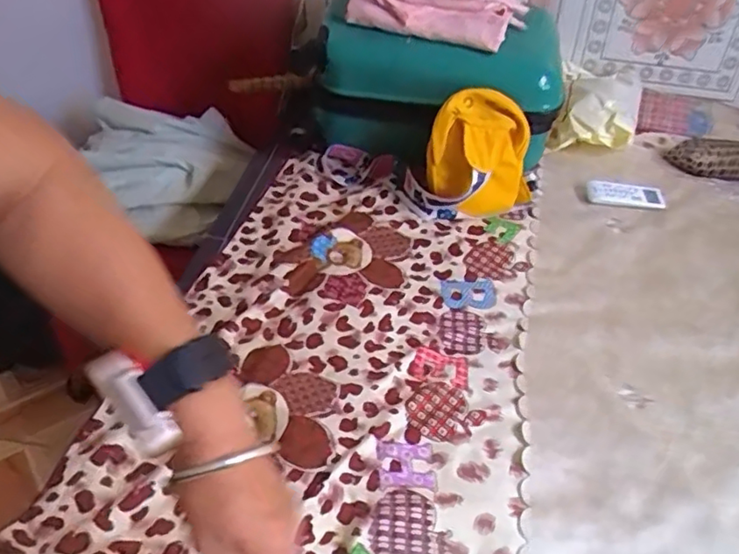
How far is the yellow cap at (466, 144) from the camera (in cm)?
93.9
